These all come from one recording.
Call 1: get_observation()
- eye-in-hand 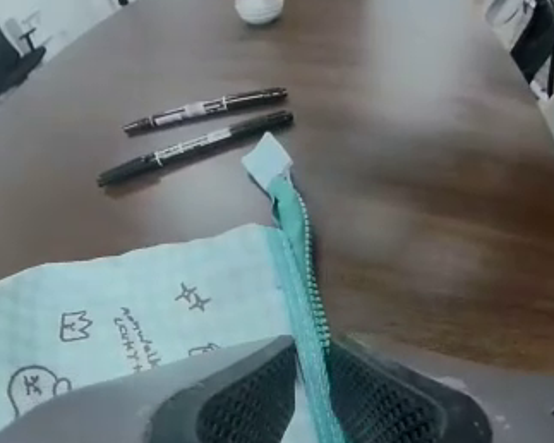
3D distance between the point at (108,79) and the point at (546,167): 47.0 cm
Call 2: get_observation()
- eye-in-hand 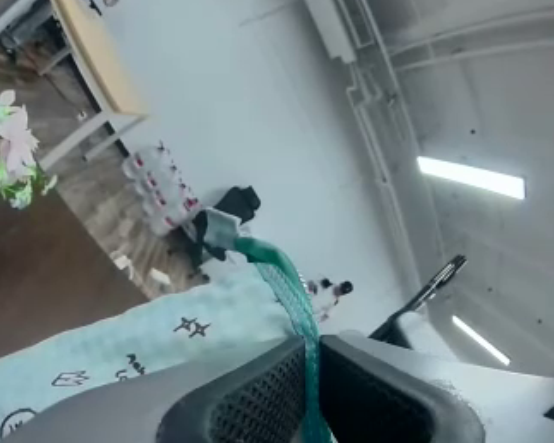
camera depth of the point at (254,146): 329.9 cm
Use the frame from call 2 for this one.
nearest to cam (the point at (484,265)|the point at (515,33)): the point at (515,33)
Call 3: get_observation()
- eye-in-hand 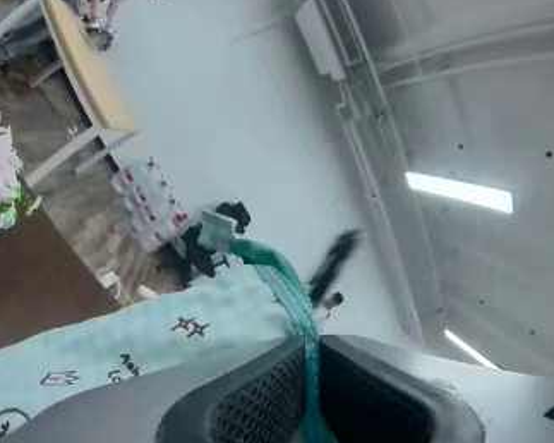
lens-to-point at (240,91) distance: 308.1 cm
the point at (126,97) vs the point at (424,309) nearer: the point at (126,97)
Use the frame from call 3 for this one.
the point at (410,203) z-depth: 401.1 cm
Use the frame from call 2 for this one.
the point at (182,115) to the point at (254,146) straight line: 97.6 cm
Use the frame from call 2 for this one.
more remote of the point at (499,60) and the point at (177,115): the point at (177,115)
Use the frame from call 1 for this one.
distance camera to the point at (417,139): 17.1 cm
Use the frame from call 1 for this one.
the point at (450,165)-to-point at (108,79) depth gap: 11.5 cm
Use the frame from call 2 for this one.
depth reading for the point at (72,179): 176.0 cm
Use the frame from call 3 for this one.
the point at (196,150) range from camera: 314.3 cm
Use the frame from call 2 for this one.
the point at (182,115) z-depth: 297.6 cm
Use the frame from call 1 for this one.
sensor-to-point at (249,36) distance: 27.3 cm
